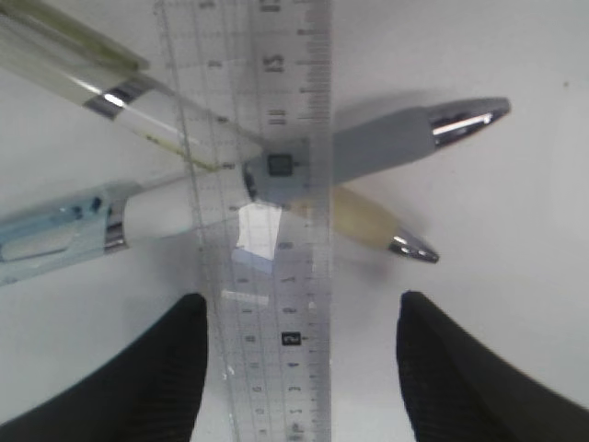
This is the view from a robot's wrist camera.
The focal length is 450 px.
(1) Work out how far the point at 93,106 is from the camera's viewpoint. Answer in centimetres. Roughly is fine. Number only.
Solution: 11
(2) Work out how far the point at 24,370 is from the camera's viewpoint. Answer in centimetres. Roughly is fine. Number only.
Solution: 13
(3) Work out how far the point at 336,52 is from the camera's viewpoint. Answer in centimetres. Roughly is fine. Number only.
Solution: 11
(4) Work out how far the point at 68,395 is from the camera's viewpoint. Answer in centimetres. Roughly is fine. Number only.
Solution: 7
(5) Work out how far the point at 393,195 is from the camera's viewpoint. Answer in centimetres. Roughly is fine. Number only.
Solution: 12
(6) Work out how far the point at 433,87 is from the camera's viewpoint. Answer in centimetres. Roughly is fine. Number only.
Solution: 11
